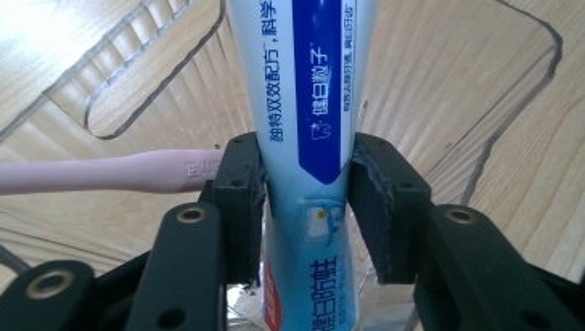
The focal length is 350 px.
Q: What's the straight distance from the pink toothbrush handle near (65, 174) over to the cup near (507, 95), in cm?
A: 22.4cm
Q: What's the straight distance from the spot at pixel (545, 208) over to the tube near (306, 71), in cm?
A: 16.7cm
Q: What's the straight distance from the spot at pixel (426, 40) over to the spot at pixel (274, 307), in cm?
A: 19.6cm
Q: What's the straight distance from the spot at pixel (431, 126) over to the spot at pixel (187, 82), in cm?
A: 14.8cm
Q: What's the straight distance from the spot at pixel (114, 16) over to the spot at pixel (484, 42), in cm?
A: 25.0cm
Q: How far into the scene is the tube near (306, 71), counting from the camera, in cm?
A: 7.4cm
